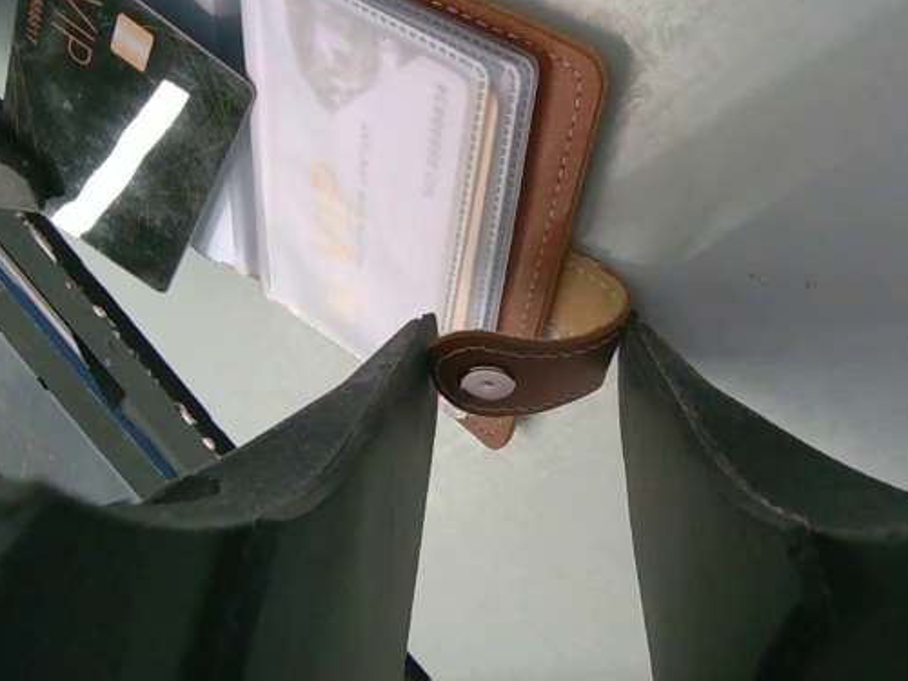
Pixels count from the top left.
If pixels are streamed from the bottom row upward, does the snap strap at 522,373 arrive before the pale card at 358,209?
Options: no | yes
yes
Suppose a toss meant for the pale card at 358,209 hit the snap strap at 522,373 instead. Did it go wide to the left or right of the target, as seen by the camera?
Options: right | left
right
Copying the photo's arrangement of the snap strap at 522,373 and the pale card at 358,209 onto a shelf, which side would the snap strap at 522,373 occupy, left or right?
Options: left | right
right
